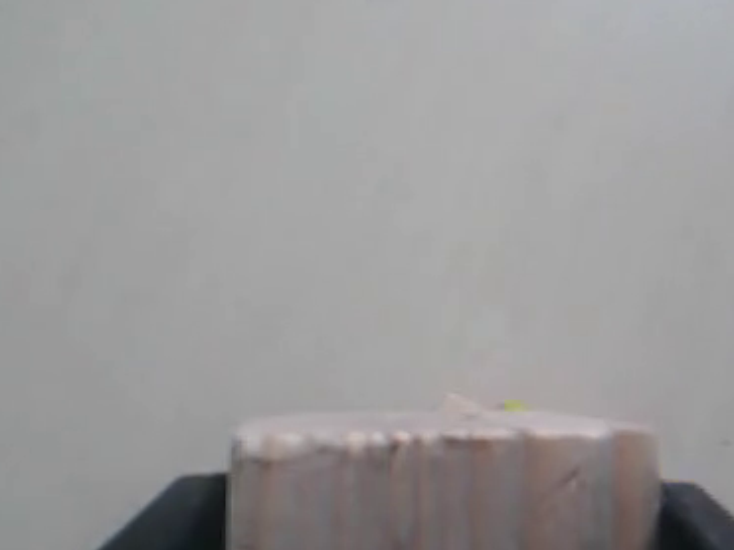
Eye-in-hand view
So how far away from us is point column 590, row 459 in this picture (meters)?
It's 0.114 m away.
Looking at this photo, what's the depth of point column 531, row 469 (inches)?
About 4.4 in from the camera.
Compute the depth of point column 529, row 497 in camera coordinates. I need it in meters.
Estimated at 0.112 m.
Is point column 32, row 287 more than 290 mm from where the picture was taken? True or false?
true
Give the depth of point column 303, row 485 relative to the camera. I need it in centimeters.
I'd say 11.0 cm.
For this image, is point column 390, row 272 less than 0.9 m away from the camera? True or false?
true
